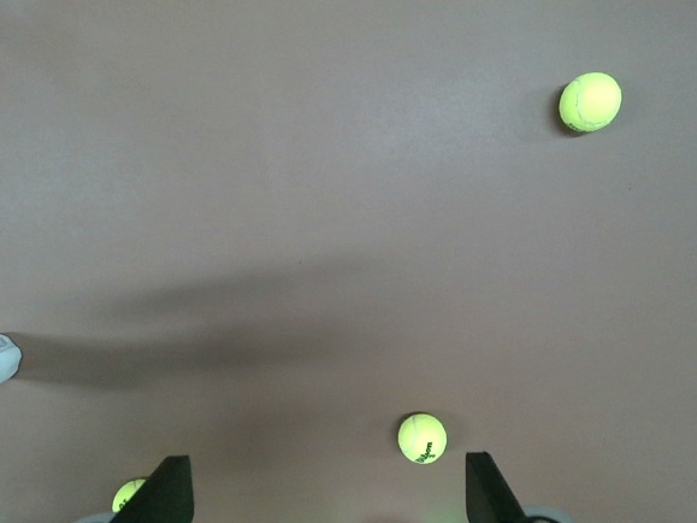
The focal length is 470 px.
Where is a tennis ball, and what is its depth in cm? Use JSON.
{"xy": [423, 433], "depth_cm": 64.0}
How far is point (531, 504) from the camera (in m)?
0.717
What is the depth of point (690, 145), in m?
0.587
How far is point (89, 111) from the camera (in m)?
0.599
